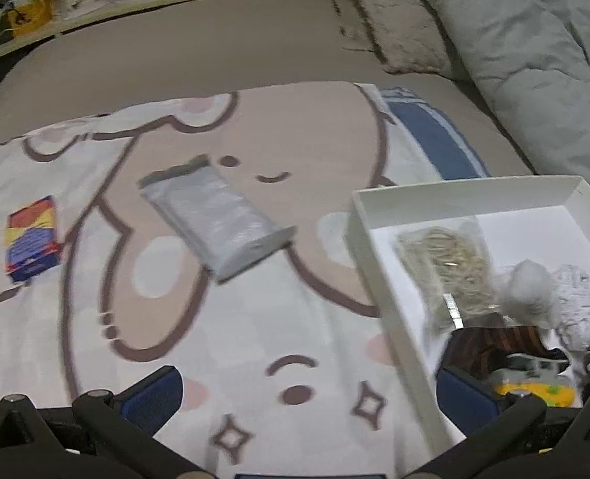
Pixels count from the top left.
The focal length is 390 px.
The point at <459, 236> appears at a camera distance of 31cm.
The point at <351, 179> appears at a camera distance of 39cm.
The estimated depth of the point at <577, 366> from the camera is 26cm.
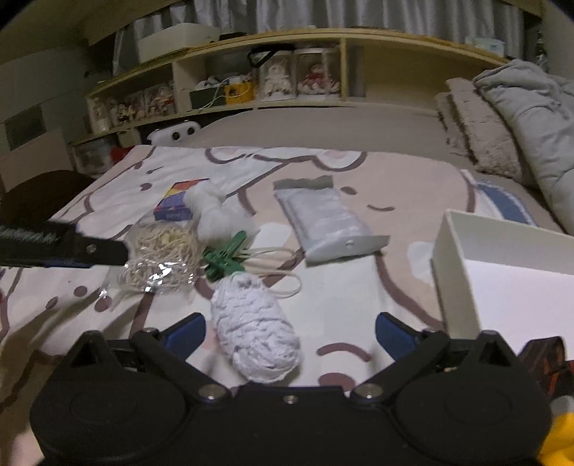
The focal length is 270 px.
The point at <164, 41> appears at a camera distance of 74cm.
The point at <250, 119> appears at a camera distance of 76cm.
The estimated depth of the point at <291, 309> from the camera is 20cm.
